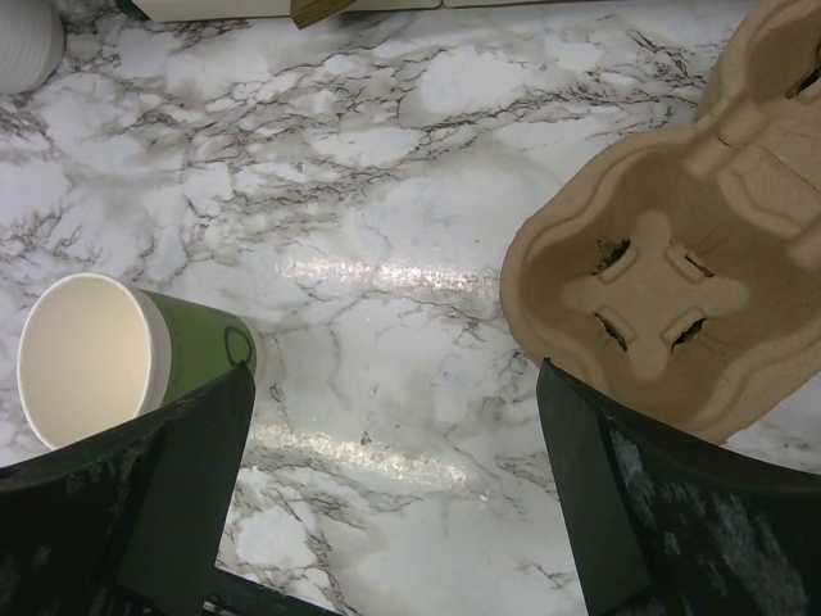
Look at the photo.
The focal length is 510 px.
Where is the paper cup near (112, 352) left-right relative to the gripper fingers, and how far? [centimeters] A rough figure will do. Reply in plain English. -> Seen from the wrist camera, the paper cup near (112, 352) is offset from the fingertips by 16 cm left.
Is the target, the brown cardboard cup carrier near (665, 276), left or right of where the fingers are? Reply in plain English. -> Measured against the claw, the brown cardboard cup carrier near (665, 276) lies right.
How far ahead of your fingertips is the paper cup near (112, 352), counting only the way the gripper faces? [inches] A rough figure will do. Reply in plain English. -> The approach depth from the fingertips to the paper cup near (112, 352) is about 3 in.
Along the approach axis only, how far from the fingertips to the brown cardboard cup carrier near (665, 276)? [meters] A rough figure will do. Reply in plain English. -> The axial distance from the jaws to the brown cardboard cup carrier near (665, 276) is 0.07 m.
